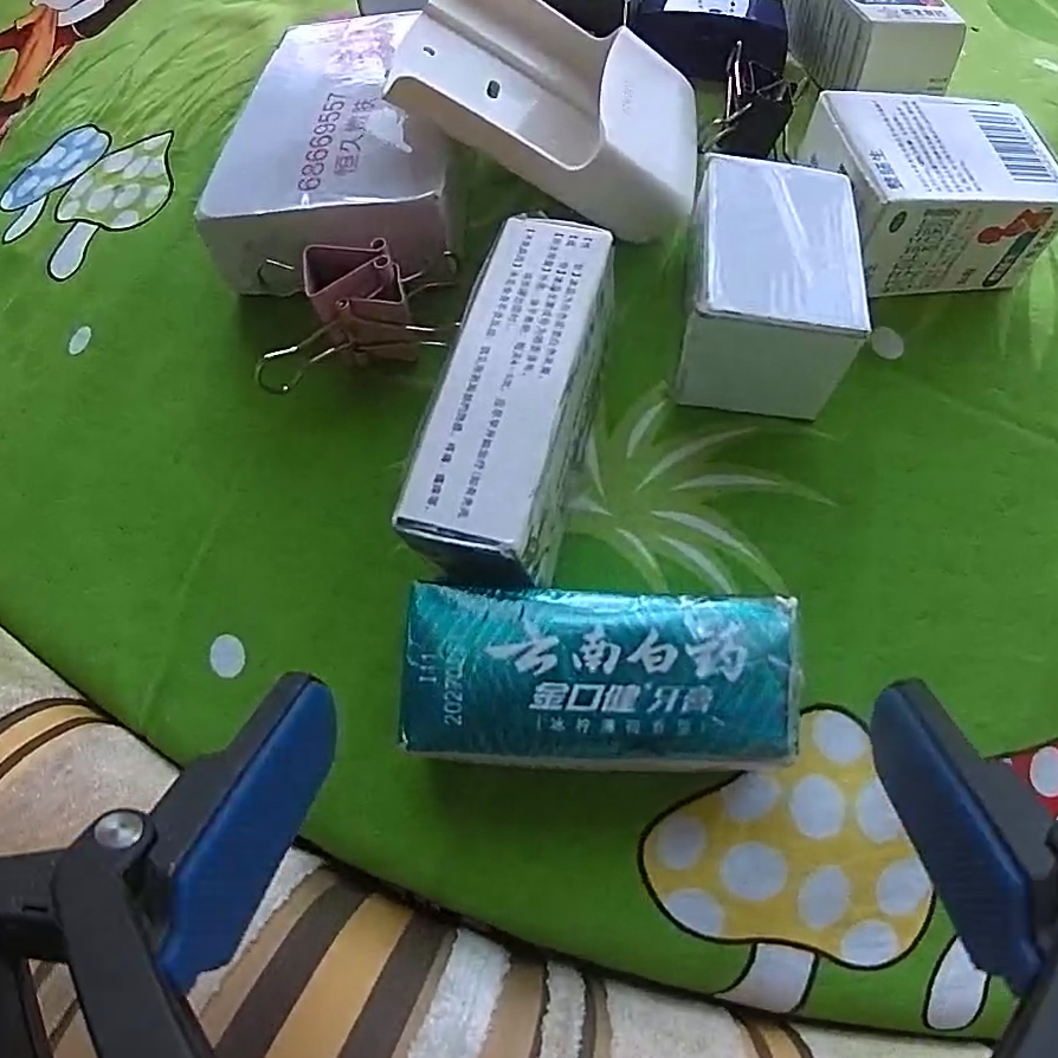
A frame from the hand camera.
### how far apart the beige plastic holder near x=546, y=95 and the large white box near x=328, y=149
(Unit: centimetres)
6.3

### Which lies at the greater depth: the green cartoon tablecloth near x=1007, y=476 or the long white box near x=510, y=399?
green cartoon tablecloth

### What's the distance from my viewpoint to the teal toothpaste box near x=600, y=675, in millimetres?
118

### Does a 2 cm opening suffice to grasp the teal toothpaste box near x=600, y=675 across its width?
nope

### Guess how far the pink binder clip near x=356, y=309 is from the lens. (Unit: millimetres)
151

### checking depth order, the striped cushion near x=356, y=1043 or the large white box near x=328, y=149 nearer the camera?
striped cushion

